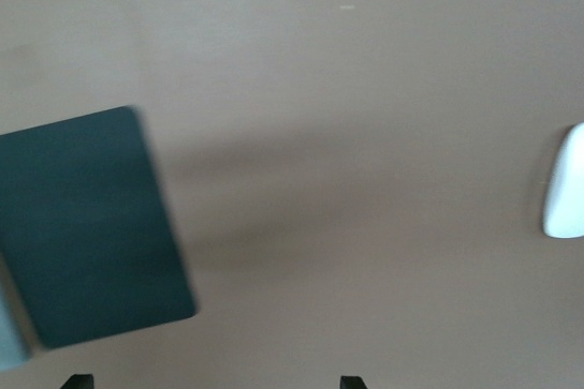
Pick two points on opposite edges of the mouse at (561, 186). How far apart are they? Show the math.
Physical size ≈ 9.6 cm
Endpoints: (561, 141), (561, 238)
Apparent size = 238 - 141 = 97 px
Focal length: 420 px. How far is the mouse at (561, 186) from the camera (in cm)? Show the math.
Distance = focal length × physical size / apparent size = 420 × 9.6 / 97 = 41.6 cm
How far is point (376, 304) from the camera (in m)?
0.43
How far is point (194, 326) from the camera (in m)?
0.42
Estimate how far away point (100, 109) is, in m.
0.35
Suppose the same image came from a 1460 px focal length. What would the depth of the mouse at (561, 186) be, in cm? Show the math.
Distance = focal length × physical size / apparent size = 1460 × 9.6 / 97 = 144.5 cm
